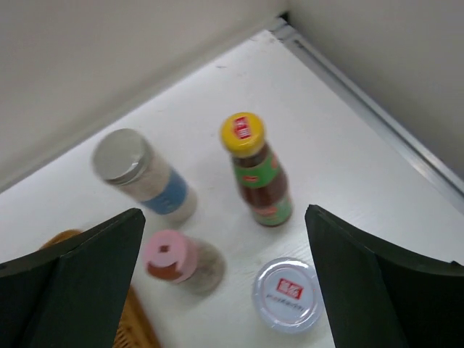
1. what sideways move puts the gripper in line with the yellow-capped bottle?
Right 0.027 meters.
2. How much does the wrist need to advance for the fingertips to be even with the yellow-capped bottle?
~0.071 meters.
